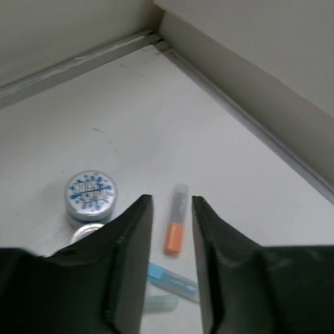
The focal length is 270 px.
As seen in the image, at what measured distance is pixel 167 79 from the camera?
594mm

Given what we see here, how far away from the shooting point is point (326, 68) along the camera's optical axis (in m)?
0.471

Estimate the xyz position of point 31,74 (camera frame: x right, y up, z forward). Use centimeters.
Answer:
(-24.7, 16.9, 51.1)

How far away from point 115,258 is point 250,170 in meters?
0.495

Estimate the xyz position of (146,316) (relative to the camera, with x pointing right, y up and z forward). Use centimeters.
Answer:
(-2.6, -19.8, 35.6)

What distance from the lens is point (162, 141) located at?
0.507 meters

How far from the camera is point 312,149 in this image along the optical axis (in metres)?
0.582

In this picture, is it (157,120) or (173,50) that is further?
(173,50)

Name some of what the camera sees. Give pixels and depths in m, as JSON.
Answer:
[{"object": "orange stick", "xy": [174, 235], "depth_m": 0.407}]

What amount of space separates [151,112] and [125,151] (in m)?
0.107

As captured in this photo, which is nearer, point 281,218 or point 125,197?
point 125,197

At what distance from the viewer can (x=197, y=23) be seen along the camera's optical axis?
567mm

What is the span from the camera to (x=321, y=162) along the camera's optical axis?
0.585m

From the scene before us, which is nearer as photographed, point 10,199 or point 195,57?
point 10,199

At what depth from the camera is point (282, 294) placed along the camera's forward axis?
0.098ft

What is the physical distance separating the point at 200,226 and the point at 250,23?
0.522m

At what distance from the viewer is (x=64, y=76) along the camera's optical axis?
1.711 feet

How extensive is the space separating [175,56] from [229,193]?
356 mm
